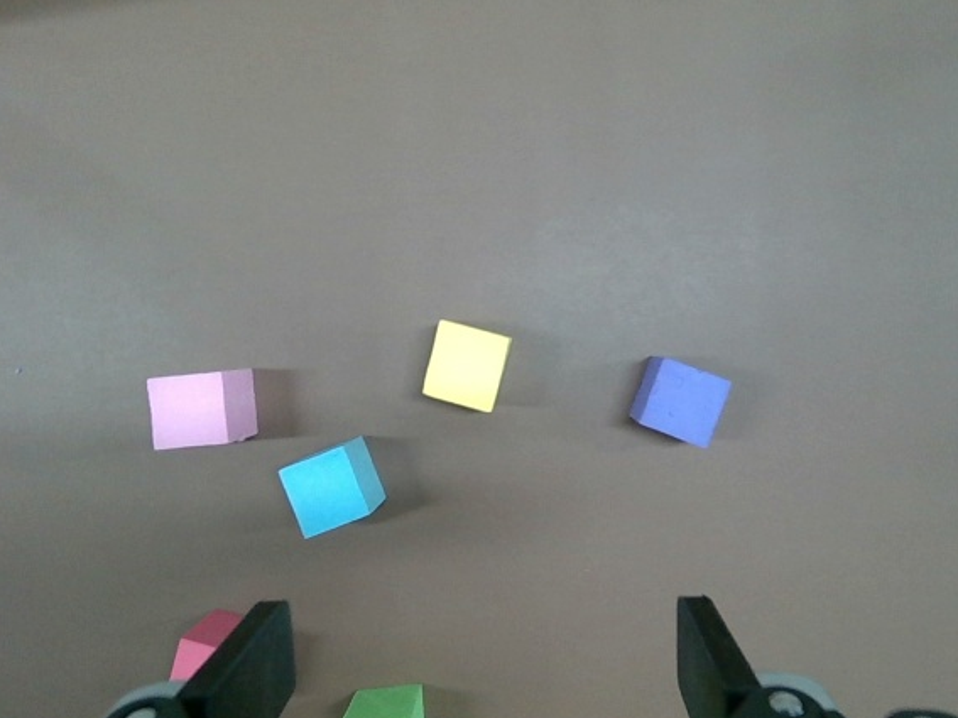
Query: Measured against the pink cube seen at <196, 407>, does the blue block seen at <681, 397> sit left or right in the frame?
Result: right
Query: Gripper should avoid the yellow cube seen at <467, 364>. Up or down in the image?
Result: down
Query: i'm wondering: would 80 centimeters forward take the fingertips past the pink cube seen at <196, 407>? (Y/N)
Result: Y.
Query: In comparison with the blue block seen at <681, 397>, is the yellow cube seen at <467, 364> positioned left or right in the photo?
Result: left
